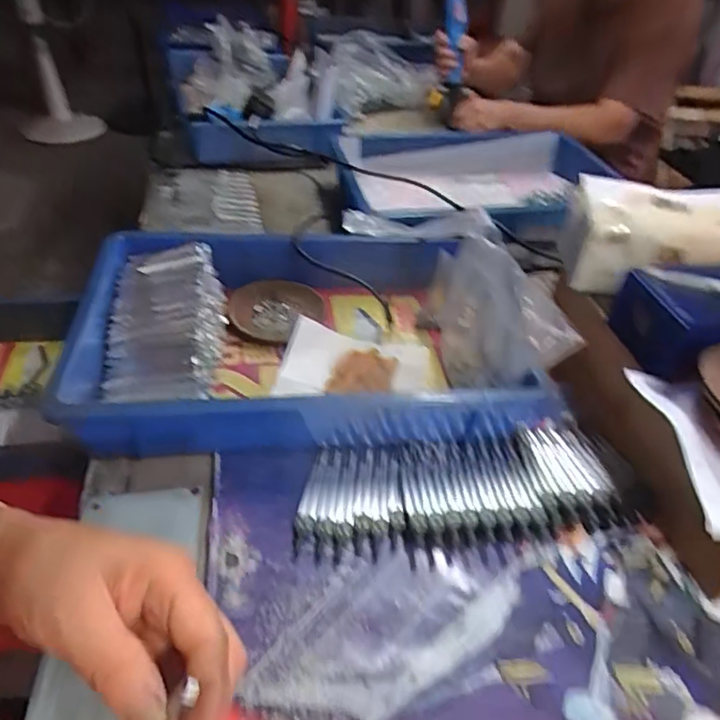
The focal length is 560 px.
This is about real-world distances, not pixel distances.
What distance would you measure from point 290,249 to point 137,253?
0.553 ft

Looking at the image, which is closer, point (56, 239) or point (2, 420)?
point (2, 420)

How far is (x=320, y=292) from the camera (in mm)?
656

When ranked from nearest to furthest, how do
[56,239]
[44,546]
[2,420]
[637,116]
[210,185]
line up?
[44,546] → [2,420] → [210,185] → [637,116] → [56,239]

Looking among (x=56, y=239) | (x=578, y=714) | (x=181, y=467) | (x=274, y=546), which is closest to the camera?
(x=578, y=714)

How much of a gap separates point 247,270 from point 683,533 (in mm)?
514

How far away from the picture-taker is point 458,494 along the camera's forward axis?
49.0 centimetres

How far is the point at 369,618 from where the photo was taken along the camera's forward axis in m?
0.410

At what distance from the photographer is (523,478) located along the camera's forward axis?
0.498 meters

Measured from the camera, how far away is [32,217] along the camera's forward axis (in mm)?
1862

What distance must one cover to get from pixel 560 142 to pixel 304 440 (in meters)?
0.689

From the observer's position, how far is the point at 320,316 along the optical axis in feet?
2.118

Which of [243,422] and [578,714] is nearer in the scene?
[578,714]

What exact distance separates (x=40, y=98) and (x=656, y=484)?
2474mm

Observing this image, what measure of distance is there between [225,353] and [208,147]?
0.445 metres

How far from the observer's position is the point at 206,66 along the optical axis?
1079 millimetres

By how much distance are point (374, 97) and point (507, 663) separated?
106.9cm

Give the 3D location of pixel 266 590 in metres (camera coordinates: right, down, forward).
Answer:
(-0.070, 0.173, 0.419)

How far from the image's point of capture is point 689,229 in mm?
519

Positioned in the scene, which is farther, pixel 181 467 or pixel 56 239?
pixel 56 239

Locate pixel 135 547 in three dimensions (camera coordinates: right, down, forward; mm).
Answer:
(-102, 85, 253)

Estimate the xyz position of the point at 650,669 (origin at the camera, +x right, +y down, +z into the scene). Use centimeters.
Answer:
(20.7, 22.1, 39.7)

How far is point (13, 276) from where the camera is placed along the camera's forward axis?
5.976 feet
